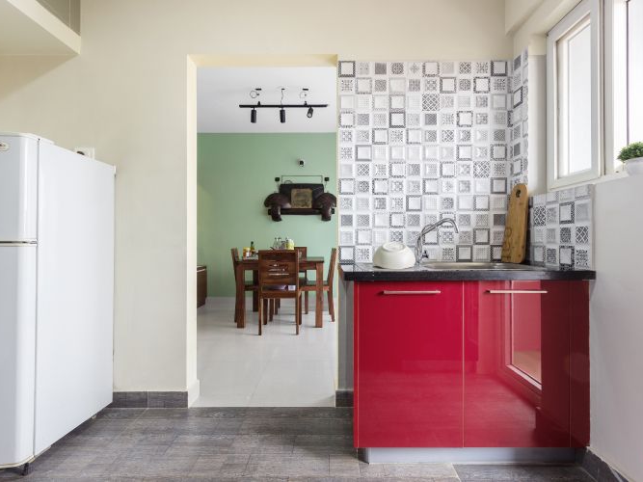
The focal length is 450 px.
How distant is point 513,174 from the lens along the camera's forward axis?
2618mm

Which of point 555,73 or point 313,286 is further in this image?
point 313,286

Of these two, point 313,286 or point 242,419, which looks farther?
point 313,286

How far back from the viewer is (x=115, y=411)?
2638mm

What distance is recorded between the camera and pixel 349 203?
2.67 metres

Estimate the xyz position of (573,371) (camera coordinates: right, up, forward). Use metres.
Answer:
(1.10, -0.57, 1.93)

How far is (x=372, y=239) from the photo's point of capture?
8.75ft

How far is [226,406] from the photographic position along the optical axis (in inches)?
107

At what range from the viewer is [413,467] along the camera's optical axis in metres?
1.98

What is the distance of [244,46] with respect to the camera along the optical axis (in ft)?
8.80

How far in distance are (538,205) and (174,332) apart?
2.20 meters

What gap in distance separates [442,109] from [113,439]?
2.55m

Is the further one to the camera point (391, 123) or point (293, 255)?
point (293, 255)

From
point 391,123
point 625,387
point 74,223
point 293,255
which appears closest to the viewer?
point 625,387

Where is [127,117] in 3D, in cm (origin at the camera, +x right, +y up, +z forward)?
(-116, 74, 271)

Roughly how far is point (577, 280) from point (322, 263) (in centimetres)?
359

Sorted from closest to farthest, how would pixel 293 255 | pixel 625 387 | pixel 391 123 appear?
pixel 625 387 < pixel 391 123 < pixel 293 255

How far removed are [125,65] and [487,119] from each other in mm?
2188

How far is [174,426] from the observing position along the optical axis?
2429 millimetres

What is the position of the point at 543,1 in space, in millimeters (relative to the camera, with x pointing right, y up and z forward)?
(1152, 1244, 2287)

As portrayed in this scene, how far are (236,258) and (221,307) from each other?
132 centimetres

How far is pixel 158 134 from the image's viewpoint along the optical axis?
2.71m

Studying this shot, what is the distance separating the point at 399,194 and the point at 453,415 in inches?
50.0
